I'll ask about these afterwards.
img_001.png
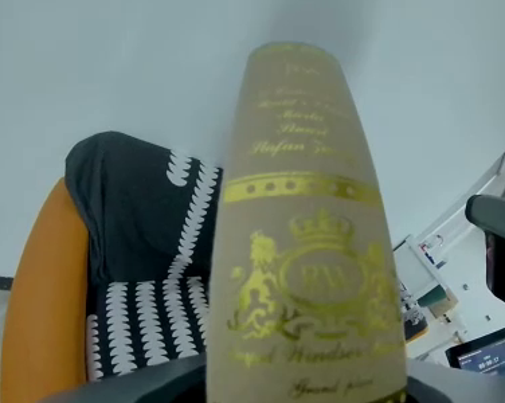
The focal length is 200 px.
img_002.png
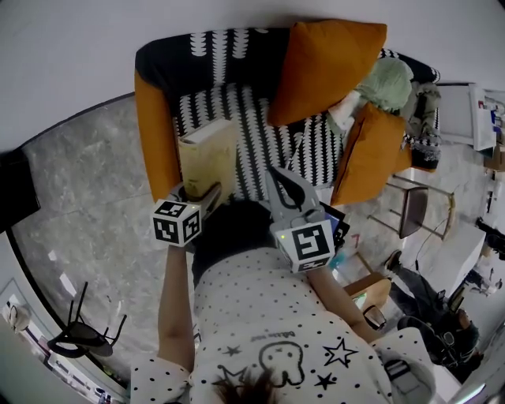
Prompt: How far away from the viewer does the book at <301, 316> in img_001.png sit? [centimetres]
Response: 4.0 cm

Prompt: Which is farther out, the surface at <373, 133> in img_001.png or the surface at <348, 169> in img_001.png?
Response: the surface at <373, 133> in img_001.png

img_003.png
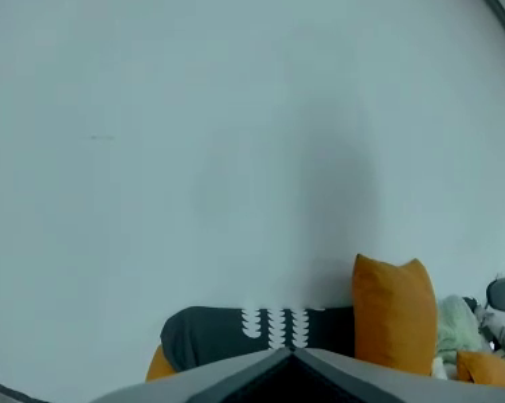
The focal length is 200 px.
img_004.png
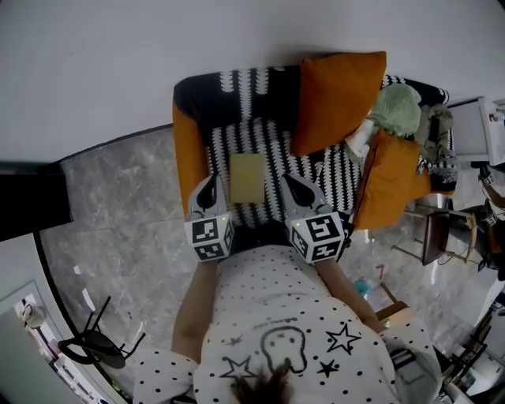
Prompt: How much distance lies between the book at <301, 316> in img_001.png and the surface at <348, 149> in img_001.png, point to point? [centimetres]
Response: 5.9 cm

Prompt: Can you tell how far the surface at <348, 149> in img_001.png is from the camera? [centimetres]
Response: 6.9 cm

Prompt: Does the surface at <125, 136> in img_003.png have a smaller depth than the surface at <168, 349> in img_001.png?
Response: no

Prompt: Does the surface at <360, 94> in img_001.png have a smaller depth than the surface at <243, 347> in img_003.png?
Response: no

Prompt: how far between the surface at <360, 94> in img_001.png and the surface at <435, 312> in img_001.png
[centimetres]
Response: 451.8 cm

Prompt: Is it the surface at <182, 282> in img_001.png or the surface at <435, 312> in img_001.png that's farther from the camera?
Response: the surface at <435, 312> in img_001.png

